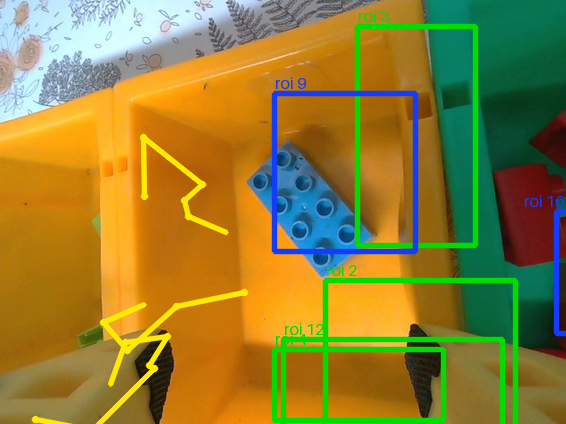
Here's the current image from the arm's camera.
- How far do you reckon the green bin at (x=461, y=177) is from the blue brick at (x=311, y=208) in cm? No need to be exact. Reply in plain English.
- It's about 9 cm.
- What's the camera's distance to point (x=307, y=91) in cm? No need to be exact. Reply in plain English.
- 14 cm, roughly.
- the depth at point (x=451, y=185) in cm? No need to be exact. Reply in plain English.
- That's 9 cm.
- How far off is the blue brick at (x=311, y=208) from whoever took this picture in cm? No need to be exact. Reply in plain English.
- It's roughly 17 cm from the lens.
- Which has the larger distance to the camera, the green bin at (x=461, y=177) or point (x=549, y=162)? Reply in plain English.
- It's point (x=549, y=162).
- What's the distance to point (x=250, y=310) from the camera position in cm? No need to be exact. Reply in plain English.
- That's 20 cm.
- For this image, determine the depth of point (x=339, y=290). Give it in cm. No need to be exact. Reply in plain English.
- Its depth is about 18 cm.
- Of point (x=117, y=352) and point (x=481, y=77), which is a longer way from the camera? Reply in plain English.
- Point (x=481, y=77), it's more distant.
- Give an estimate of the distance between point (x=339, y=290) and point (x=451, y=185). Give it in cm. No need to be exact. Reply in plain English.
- It comes to 10 cm.
